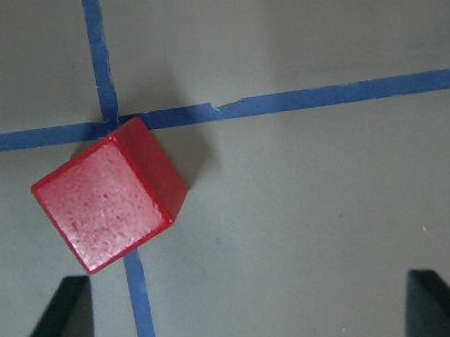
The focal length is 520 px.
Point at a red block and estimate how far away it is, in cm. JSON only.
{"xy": [119, 192], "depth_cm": 23.1}
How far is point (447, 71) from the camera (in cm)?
25.5
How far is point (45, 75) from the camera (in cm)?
27.8
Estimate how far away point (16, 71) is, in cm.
28.0
